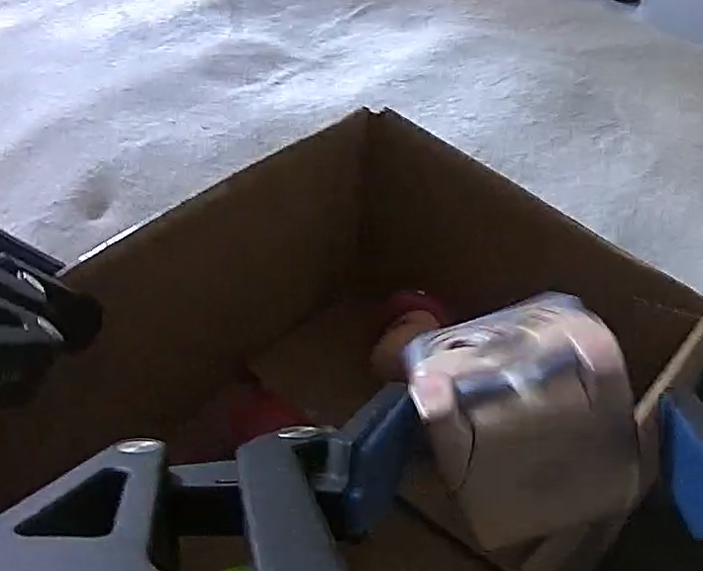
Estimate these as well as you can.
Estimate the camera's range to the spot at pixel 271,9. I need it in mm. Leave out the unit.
577

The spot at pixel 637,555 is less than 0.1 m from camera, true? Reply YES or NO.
NO

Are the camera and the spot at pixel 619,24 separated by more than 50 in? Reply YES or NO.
NO

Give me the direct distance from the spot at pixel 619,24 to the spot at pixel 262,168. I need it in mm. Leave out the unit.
476

